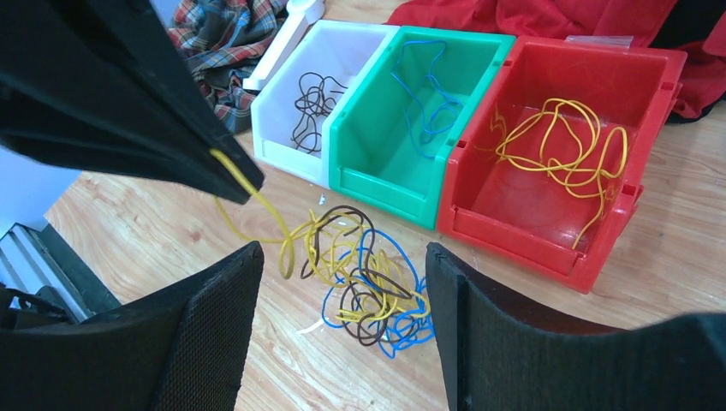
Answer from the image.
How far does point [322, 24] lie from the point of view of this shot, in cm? 44.2cm
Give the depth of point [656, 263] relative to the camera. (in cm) 27.0cm
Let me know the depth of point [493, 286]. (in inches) 3.8in
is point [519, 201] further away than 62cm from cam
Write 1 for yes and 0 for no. 0
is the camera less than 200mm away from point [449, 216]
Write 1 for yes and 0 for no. 0
